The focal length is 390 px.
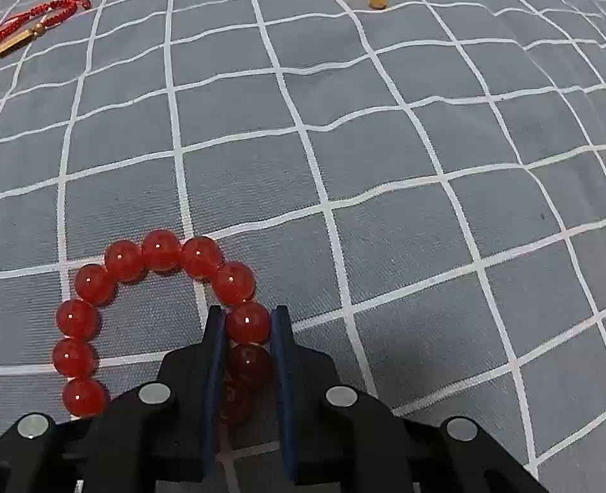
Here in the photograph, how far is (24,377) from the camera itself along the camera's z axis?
0.345 ft

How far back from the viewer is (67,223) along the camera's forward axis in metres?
0.128

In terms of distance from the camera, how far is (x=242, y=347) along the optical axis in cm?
11.2

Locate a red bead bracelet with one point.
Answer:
(140, 255)

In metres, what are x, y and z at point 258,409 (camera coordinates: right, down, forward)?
(-0.012, 0.049, 0.110)

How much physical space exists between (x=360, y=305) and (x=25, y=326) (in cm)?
11.6

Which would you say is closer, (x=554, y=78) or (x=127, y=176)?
(x=127, y=176)

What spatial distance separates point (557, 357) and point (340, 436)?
0.095m

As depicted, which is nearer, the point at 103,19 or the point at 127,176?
the point at 127,176

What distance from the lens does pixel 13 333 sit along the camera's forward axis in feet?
0.362

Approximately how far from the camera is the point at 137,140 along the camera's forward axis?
144 mm

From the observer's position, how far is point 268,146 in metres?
0.146

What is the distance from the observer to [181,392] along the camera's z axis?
78 millimetres

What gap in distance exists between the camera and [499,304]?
12.4 cm

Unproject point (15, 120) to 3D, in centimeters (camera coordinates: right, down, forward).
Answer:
(-14.2, -6.2, 15.0)

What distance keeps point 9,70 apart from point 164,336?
7.70 inches

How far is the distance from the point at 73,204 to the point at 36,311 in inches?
1.74

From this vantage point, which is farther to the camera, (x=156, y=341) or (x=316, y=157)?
(x=316, y=157)
